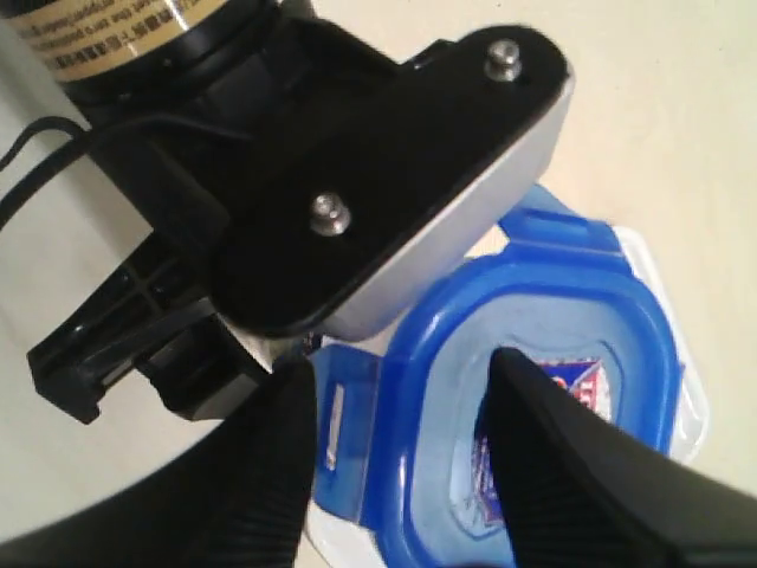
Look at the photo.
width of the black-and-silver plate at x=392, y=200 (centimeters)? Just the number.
3.1

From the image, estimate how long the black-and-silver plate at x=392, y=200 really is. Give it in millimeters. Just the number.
70

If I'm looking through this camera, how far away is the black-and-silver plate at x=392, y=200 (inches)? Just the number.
3.6

